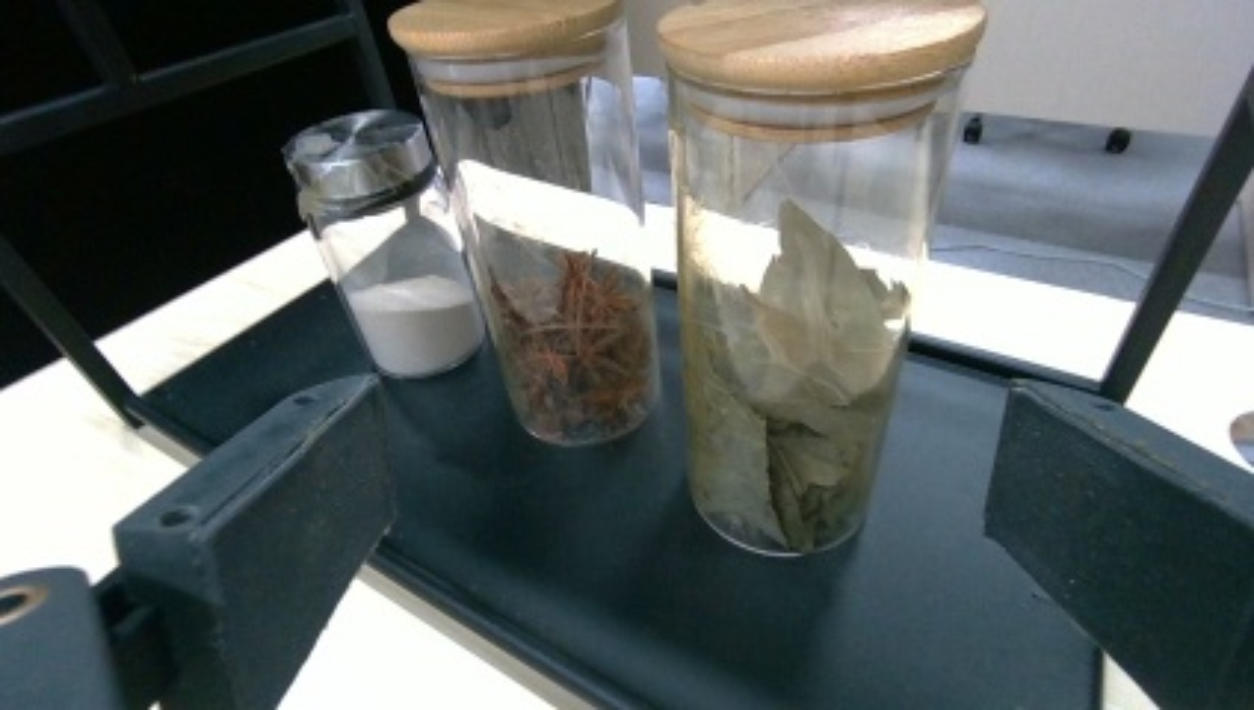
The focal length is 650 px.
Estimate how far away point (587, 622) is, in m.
0.203
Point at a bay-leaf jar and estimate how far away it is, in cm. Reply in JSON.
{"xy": [811, 84], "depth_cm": 11.7}
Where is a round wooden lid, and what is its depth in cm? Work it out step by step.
Position in the image: (746, 45)
Edge pixels: (663, 47), (974, 47)
Apparent size = 974 - 663 = 311 px
Real size: about 5.9 cm
Depth = focal length * real size / apparent size = 650 * 5.9 / 311 = 12.3 cm
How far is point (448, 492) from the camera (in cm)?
24.9
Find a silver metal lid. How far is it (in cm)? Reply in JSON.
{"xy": [359, 155], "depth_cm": 23.8}
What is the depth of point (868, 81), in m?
0.115
